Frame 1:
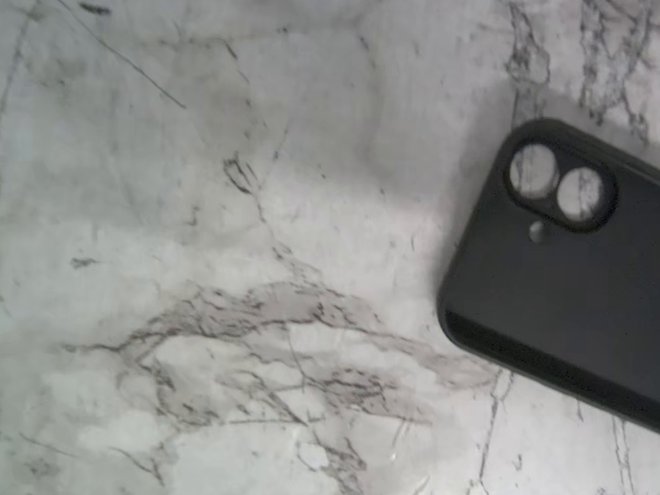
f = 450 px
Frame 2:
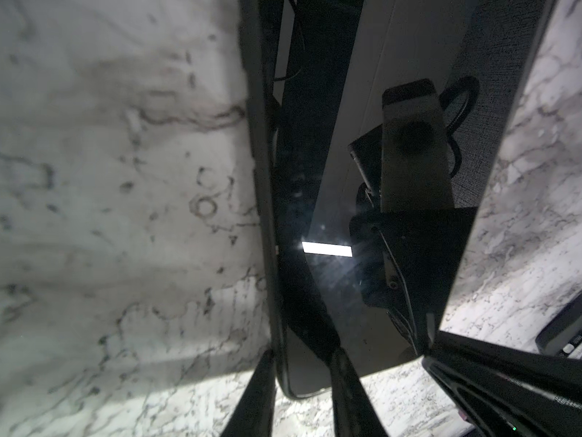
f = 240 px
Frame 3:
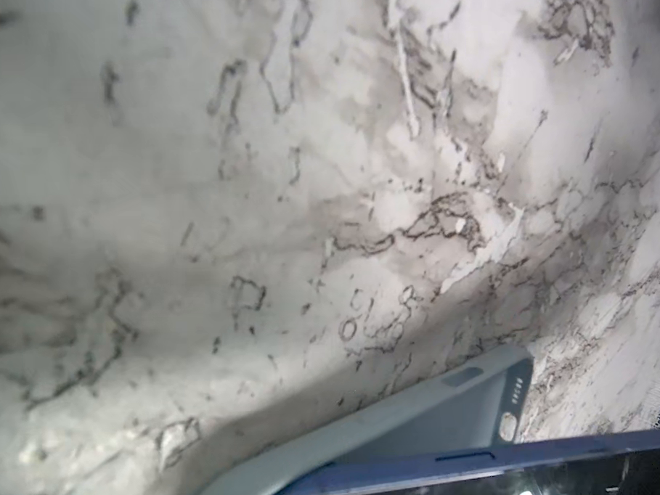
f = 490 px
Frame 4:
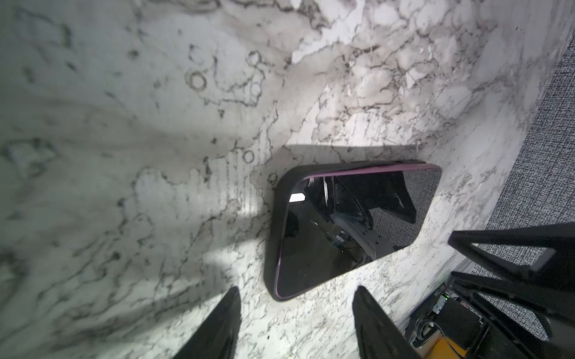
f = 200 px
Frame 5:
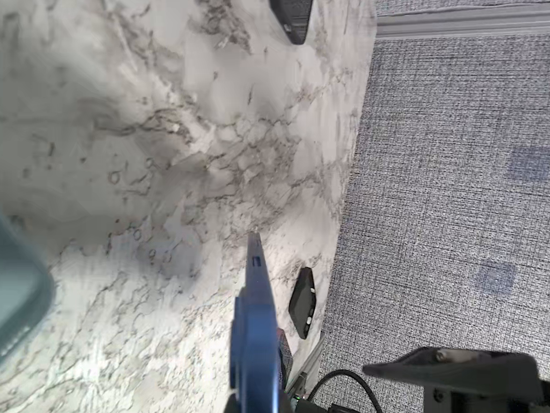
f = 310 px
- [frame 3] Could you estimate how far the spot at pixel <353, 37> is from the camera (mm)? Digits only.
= 98
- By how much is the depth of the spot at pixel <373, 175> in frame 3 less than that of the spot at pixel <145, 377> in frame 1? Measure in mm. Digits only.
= 50
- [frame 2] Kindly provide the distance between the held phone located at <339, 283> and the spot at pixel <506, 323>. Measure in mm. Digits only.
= 194
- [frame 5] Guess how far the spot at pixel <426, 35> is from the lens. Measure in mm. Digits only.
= 783
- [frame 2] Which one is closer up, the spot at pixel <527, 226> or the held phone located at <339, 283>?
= held phone located at <339, 283>
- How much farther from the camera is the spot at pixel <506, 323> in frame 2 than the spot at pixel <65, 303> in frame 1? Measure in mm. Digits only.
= 25
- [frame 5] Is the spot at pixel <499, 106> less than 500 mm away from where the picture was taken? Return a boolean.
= False
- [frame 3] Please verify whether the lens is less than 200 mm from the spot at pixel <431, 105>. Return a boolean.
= True
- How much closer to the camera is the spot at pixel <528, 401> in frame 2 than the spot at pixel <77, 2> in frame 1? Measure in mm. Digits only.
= 73
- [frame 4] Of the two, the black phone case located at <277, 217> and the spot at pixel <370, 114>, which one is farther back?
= spot at pixel <370, 114>
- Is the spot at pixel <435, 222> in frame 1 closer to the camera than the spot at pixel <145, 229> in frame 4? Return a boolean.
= False
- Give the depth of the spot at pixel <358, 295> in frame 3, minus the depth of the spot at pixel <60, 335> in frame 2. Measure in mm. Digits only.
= 54
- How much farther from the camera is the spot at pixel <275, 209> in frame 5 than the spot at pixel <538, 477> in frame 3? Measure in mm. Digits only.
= 202
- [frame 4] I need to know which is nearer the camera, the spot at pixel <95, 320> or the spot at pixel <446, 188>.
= spot at pixel <95, 320>
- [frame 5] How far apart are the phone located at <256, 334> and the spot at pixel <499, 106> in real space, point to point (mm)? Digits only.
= 850
